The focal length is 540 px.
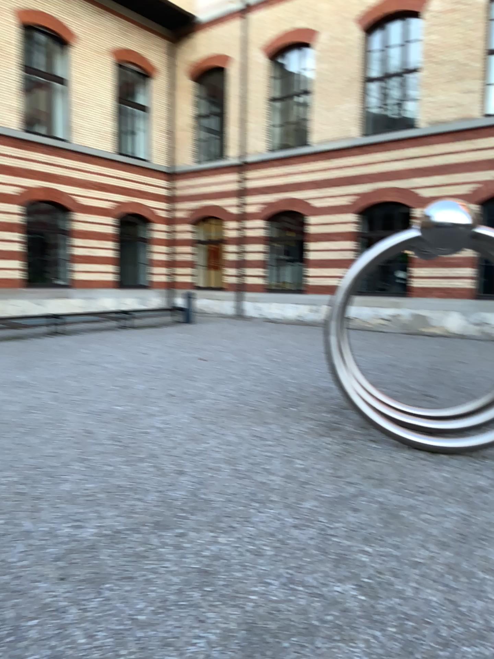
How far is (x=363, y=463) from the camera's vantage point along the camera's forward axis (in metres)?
4.46

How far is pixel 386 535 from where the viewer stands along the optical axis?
3229 mm

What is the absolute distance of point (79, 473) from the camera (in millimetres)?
4051

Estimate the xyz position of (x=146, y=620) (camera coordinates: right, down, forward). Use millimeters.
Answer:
(-445, 1334, 2434)

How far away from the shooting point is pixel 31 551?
9.74ft

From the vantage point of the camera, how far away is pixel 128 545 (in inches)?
120

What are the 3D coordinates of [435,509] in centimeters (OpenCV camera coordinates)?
(125, 124, 359)

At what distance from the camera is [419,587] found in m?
2.72

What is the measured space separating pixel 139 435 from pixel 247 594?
2.52m

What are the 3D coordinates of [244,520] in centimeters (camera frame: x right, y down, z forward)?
(-1, 123, 338)

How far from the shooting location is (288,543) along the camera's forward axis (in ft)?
10.2

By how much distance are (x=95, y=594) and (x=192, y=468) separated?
1659mm

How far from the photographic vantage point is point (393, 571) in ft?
9.34

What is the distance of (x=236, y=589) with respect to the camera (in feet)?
8.76
